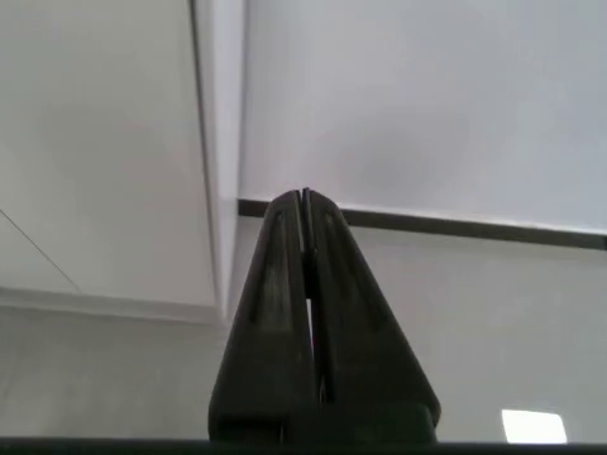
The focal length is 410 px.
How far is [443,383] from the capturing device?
104.6 centimetres

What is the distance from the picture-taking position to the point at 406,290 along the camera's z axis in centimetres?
113.8

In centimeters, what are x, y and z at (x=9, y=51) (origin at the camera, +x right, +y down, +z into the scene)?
(-25.5, -15.3, 33.7)

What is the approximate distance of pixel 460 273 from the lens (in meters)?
1.177

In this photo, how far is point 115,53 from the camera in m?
0.345

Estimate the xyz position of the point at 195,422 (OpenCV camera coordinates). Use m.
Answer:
(-0.238, 0.428, 0.887)

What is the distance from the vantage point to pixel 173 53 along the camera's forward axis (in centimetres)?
35.0

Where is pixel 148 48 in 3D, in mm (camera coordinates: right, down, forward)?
(-133, -154, 344)

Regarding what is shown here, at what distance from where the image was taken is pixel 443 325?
111.2cm

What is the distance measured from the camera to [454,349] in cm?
109.1

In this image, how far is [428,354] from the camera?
3.512 feet

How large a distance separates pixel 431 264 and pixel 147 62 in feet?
3.242

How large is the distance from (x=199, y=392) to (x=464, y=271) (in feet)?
2.537

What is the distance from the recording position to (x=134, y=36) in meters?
0.333
